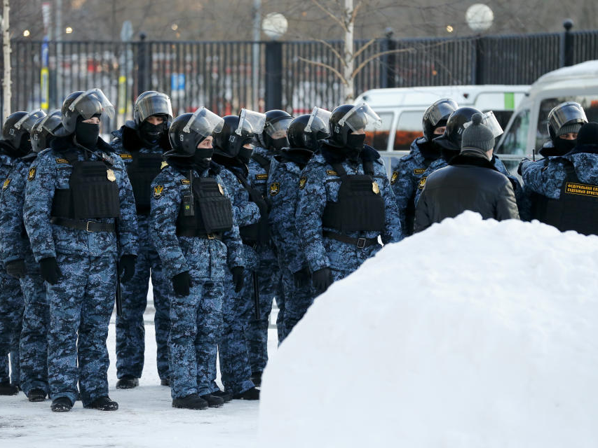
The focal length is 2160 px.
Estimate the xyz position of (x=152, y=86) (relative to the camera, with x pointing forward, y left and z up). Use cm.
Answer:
(4077, 276, 260)

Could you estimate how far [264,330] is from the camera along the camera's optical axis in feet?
54.0

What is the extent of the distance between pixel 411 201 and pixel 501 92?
19.4m

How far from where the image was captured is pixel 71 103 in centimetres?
1436

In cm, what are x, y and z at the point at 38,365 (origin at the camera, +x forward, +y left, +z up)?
(1505, 181, -99)

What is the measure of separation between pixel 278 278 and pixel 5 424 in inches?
161

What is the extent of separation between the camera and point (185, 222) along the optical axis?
46.8 ft

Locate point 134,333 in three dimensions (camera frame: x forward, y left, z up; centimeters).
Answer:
(1620, 123, -82)

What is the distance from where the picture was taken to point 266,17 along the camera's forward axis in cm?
3506

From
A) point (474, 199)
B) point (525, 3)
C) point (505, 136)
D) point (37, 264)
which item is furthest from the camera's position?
point (525, 3)

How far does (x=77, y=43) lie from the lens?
1489 inches

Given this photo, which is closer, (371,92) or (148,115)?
(148,115)

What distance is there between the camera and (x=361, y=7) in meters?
34.2

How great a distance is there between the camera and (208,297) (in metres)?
14.5

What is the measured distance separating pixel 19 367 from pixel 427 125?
143 inches

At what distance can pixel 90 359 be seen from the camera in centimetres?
1418

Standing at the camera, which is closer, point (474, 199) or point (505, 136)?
point (474, 199)

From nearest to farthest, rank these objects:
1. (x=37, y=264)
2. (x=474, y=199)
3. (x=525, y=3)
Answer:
(x=474, y=199), (x=37, y=264), (x=525, y=3)

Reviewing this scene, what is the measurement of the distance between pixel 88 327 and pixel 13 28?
91.0 feet

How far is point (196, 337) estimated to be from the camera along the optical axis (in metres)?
14.6

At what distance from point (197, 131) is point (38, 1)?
4177 centimetres

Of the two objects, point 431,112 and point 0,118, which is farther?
point 0,118

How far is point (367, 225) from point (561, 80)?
14.3m
